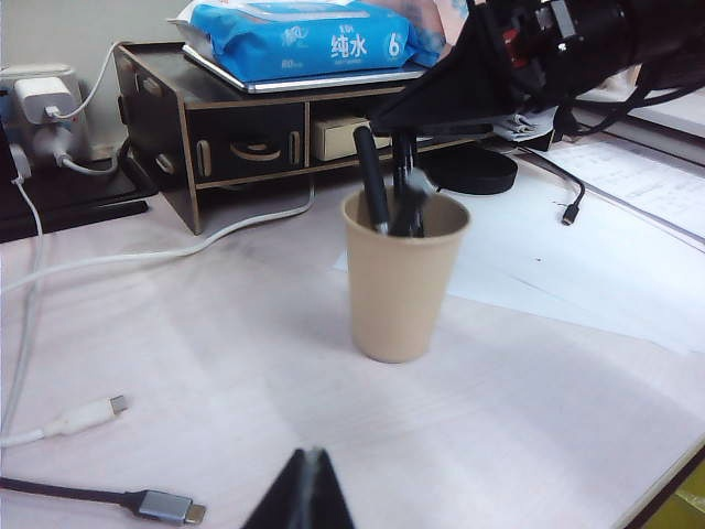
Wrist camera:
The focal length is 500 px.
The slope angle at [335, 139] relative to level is 87°.
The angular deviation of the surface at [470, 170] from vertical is 87°.
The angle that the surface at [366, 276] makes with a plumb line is 7°.
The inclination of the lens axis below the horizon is 33°.
